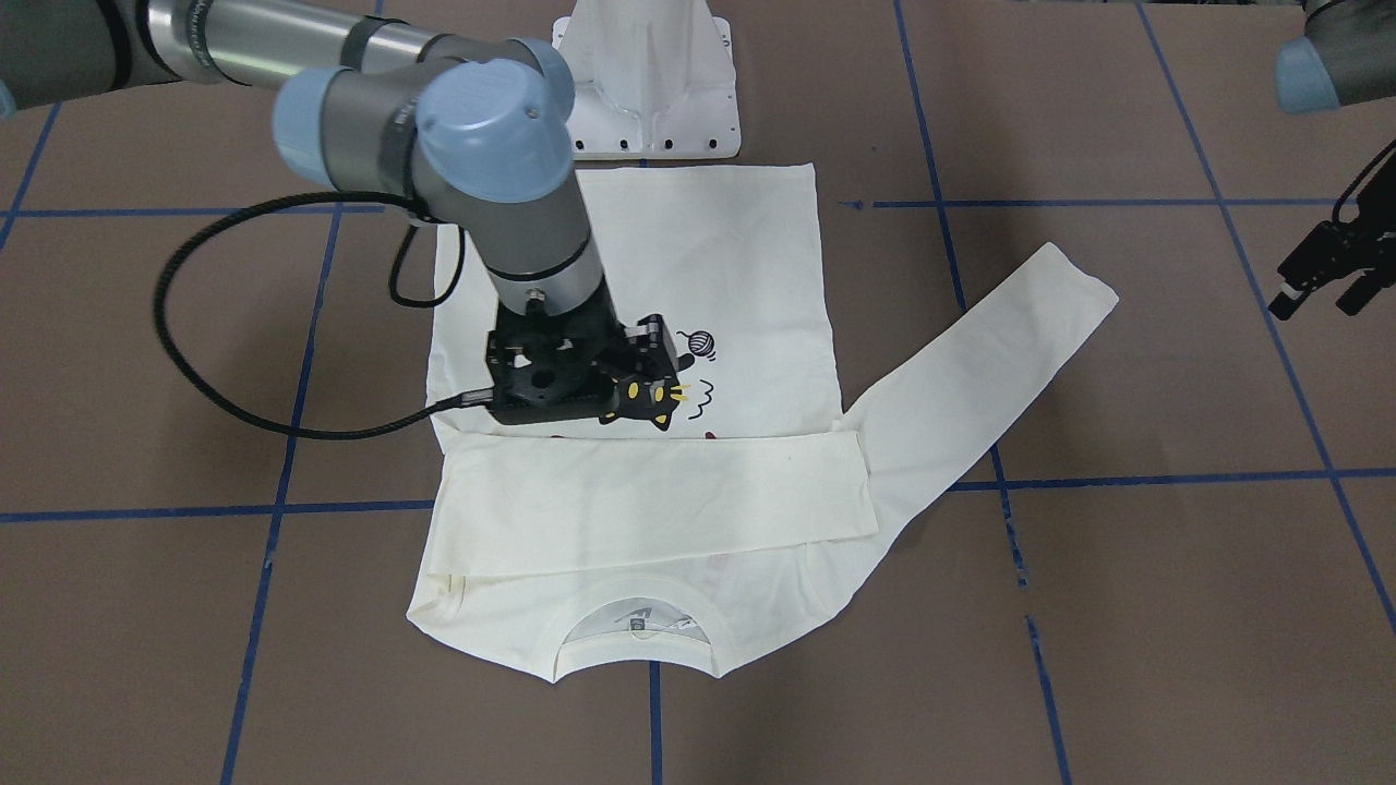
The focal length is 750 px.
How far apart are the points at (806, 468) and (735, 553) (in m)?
0.125
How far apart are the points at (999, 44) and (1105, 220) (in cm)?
34.5
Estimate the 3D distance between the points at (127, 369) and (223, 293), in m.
0.133
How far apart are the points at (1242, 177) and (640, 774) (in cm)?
112.6
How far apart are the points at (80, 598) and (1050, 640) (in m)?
0.997
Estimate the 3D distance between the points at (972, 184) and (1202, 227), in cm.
31.4
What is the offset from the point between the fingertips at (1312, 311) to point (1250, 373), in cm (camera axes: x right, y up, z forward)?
5.7, -5.8, 16.5
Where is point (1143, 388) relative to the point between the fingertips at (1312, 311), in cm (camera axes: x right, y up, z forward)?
-8.2, -7.7, 15.4
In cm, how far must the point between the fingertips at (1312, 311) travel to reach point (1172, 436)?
19.5
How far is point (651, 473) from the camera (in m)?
0.843
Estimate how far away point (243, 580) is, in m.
0.780
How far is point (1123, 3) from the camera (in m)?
1.205
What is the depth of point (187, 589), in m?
0.776
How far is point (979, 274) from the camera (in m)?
0.981
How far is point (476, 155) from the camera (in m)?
0.386
